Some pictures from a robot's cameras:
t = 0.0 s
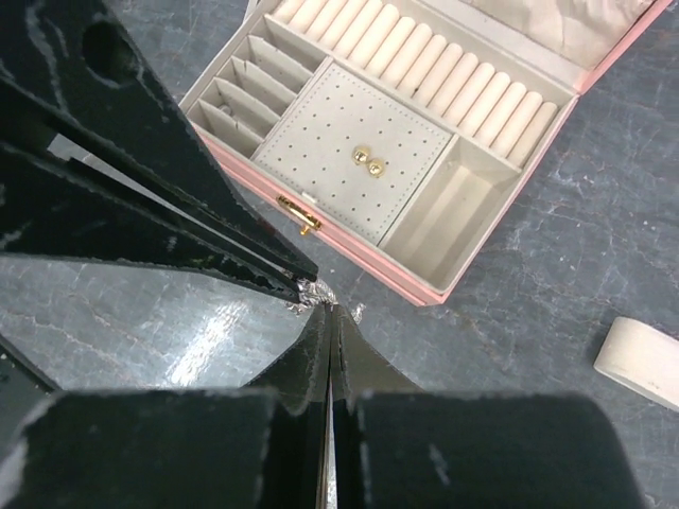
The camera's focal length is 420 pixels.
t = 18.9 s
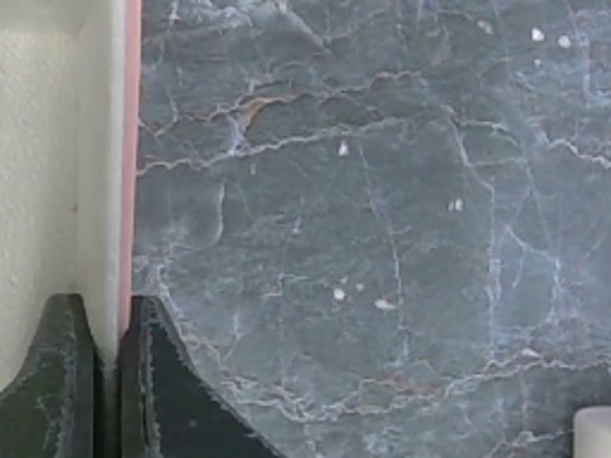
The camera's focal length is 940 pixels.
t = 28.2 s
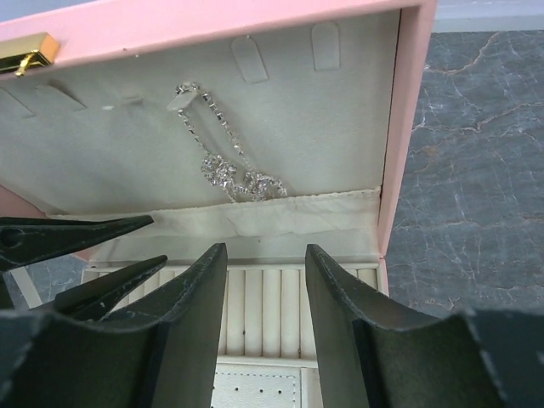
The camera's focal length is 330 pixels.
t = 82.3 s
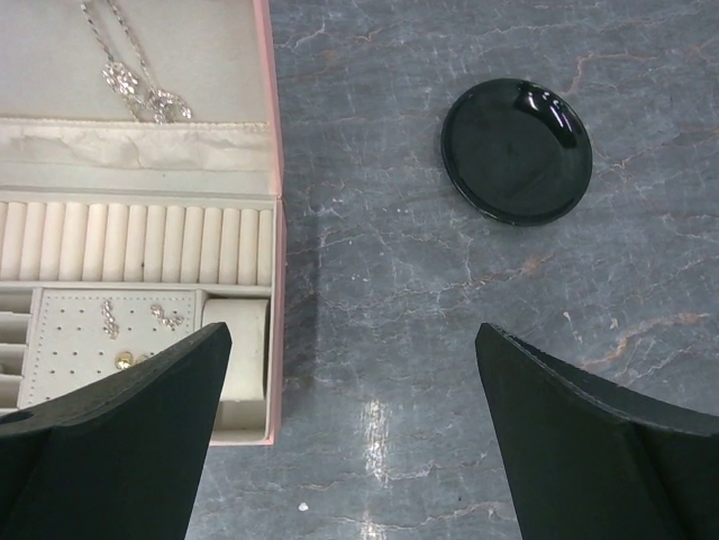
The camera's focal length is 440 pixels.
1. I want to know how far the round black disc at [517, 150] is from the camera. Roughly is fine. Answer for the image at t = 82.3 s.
43 centimeters or so.
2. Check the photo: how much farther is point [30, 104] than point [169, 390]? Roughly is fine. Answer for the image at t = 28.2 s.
Looks like 7 centimeters.
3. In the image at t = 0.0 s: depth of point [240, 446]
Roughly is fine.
Roughly 3 centimeters.
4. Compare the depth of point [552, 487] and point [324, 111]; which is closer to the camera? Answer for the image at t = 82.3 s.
Point [552, 487] is closer.
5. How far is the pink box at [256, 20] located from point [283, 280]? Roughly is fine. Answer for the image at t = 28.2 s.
Straight line: 18 centimeters.
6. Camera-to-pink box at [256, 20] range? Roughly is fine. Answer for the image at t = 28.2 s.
8 centimeters.
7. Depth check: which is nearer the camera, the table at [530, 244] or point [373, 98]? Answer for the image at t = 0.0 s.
The closer one is point [373, 98].
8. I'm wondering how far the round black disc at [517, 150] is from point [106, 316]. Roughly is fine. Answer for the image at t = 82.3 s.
That's roughly 39 centimeters.
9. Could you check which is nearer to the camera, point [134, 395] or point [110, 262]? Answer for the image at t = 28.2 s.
Point [134, 395], by the look of it.
